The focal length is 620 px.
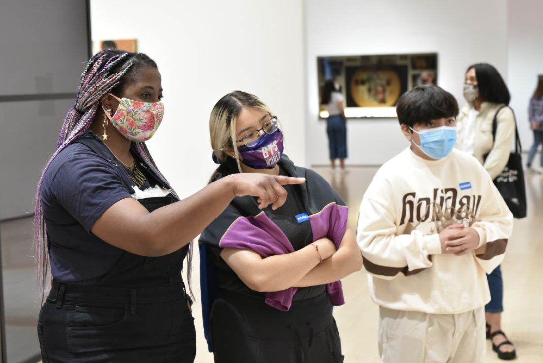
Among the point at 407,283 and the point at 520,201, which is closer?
the point at 407,283

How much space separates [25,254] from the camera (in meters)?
3.96

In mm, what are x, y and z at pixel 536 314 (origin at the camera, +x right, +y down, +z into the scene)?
(2025, 1019, 4777)

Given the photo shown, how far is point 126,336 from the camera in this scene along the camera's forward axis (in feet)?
5.86

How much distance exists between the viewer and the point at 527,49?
17422mm

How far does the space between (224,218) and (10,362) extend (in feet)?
8.39

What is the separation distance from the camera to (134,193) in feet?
6.01

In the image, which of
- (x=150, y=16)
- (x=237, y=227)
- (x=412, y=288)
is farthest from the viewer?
(x=150, y=16)

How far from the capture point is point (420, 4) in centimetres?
1431

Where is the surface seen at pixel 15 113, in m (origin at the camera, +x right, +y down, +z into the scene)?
(-1.55, -0.41, 3.78)

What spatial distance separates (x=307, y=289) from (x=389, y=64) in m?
13.7

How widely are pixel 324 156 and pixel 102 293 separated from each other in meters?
14.8

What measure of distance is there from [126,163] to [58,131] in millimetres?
2337

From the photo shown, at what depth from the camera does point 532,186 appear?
11969 millimetres

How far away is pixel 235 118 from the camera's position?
6.84 feet

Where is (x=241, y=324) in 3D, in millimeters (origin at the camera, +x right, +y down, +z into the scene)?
(-98, 470, 2057)

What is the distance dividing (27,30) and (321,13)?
40.8 feet

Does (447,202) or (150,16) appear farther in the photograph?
(150,16)

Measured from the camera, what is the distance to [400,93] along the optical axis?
1530cm

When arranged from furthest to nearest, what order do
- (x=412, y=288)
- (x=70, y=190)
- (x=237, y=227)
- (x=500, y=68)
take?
(x=500, y=68)
(x=412, y=288)
(x=237, y=227)
(x=70, y=190)

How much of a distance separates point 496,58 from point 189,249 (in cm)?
1286

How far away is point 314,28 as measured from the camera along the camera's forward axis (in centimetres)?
1567

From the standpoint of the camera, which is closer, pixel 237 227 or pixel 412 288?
pixel 237 227
